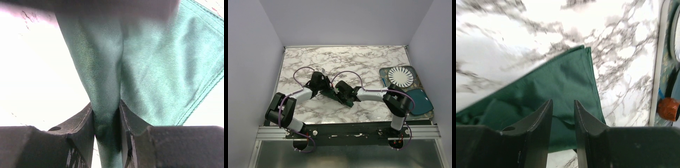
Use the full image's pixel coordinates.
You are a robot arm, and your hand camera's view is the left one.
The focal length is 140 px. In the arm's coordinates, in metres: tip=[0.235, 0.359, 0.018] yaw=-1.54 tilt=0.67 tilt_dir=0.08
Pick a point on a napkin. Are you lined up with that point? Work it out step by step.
Napkin: at (168, 70)
Going straight down, the gripper lands at: (107, 102)
Gap right in the image ≈ 0.063 m
Gap up in the image ≈ 0.034 m
Image right, in the arm's axes = (cos(yaw), sin(yaw)) = (cos(-1.54), sin(-1.54)) = (0.031, -1.000)
Image up, in the arm's axes = (-sin(yaw), cos(yaw)) = (1.000, 0.031)
Move = gap right * image right + gap up * image up = 0.063 * (0.031, -1.000) + 0.034 * (1.000, 0.031) = (0.036, -0.062) m
New position = tip + move = (0.235, 0.359) + (0.036, -0.062) = (0.271, 0.297) m
Length of the move = sqrt(0.036^2 + (-0.062)^2) = 0.072 m
Lined up (within 0.02 m)? 0.072 >= 0.02, so no
